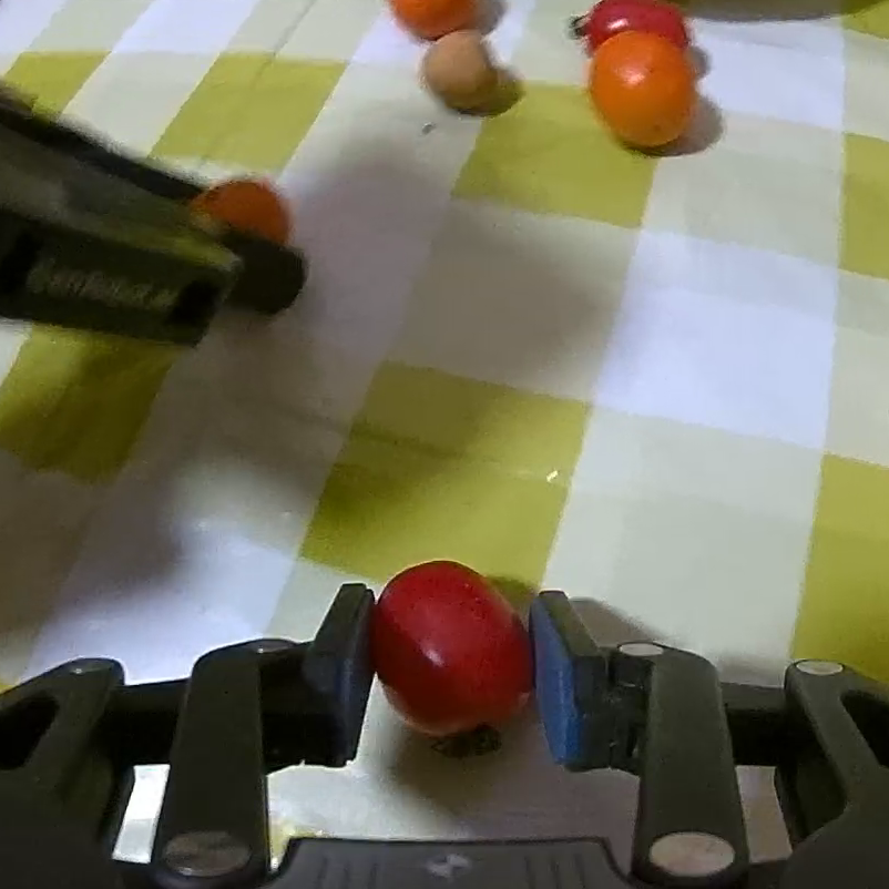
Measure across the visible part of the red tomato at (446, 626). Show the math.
Physical span ~ 3.0 cm
Edges: (435, 561), (466, 732)
Apparent span = sqrt((466 - 435)**2 + (732 - 561)**2) = 174 px
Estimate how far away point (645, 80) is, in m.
0.218
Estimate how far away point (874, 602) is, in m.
0.165
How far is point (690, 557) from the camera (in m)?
0.179
